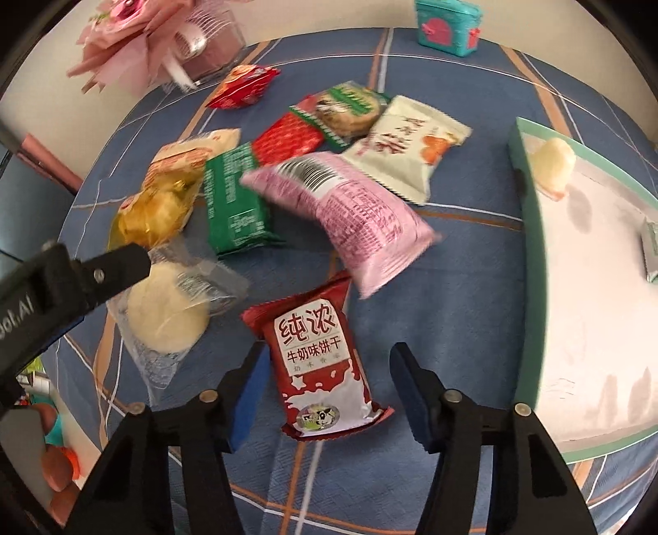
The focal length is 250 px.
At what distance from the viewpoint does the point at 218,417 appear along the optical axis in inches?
2.69

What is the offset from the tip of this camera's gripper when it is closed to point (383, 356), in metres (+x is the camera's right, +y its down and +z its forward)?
(0.029, 0.004, 0.004)

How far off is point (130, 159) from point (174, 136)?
11.5 cm

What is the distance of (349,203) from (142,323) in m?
0.135

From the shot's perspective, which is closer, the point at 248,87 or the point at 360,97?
the point at 360,97

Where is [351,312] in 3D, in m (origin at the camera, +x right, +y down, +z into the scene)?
(0.013, 0.017, 0.144)

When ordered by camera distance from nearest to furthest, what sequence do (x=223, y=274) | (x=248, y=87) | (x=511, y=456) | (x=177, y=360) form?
(x=511, y=456) < (x=177, y=360) < (x=223, y=274) < (x=248, y=87)

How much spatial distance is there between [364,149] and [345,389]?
5.88 inches

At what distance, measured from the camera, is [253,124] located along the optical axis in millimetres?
214

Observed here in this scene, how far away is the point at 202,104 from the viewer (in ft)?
0.859

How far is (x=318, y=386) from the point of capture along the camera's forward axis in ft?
0.351

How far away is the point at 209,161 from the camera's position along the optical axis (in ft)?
0.506

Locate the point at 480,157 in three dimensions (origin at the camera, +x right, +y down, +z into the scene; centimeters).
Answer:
(11.8, -9.7, 15.3)

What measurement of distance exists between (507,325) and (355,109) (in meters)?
0.185

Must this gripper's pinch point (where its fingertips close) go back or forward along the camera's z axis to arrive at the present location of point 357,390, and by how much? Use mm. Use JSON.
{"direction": "back", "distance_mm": 24}

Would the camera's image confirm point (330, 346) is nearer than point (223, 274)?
Yes

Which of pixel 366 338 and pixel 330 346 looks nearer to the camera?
pixel 330 346

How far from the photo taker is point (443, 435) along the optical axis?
0.062 metres

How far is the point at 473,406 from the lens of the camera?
66 mm

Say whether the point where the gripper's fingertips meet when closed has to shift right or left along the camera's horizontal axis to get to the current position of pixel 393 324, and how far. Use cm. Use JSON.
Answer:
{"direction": "right", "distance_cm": 3.5}

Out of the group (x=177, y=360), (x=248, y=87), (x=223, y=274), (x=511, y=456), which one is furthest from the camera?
(x=248, y=87)

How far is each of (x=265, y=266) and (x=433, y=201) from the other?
0.121m

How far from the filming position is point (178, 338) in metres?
0.129

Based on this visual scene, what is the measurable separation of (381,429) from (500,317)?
94mm

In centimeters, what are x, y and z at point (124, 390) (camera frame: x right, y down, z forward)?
(-19.3, 10.2, 16.5)

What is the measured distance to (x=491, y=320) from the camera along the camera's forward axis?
12.4 cm

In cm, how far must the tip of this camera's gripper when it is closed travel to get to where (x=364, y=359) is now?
2.1
